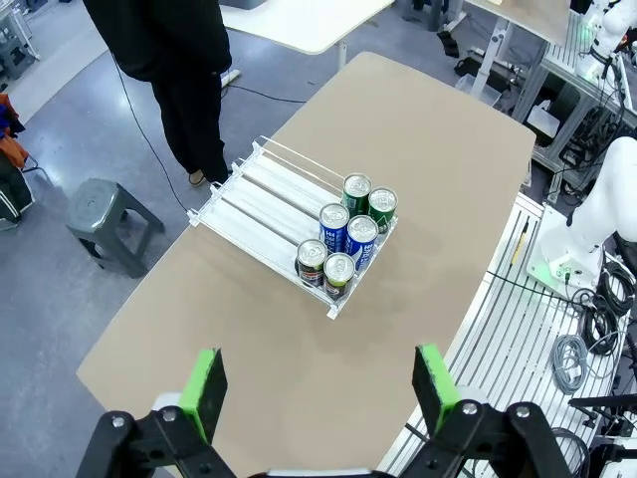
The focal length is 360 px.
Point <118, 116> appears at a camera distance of 214.7 centimeters.
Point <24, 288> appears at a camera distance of 158.1 centimeters.
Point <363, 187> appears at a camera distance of 62.7 centimeters.
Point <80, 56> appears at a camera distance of 248.2 centimeters.
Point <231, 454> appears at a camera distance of 55.7 centimeters.
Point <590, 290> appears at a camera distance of 79.3 centimeters.
